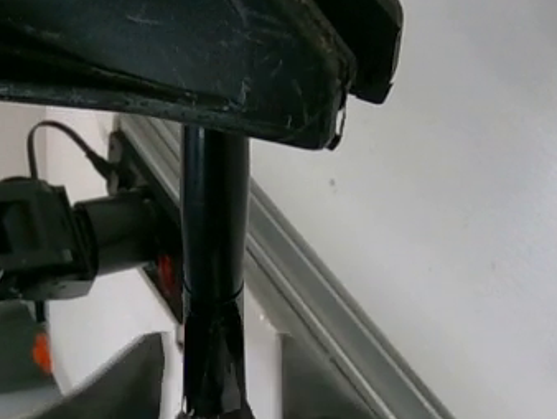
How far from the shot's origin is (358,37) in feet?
0.297

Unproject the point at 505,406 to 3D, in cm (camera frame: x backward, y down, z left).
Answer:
(-26.7, 8.2, -9.4)

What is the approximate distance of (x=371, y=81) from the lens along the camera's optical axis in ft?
0.306

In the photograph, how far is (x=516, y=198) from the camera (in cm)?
24.8

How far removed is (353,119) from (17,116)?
0.542 m

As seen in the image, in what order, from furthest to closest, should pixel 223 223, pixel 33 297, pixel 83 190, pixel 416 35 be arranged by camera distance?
1. pixel 83 190
2. pixel 33 297
3. pixel 416 35
4. pixel 223 223

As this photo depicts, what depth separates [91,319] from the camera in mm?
786

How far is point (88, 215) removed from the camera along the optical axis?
482 mm

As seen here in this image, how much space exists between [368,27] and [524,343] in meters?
0.200

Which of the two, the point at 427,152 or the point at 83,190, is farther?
the point at 83,190

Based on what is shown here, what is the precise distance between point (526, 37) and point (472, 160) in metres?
0.050

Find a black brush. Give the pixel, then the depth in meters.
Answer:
(215, 271), 0.116 meters

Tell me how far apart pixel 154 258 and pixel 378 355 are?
242 mm

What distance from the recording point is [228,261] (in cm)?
11.5

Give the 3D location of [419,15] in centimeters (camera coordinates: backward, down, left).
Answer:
(-27.3, -7.8, -5.7)

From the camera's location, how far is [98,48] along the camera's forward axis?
93 millimetres

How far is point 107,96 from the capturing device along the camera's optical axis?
0.095m

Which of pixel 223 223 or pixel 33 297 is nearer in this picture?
pixel 223 223
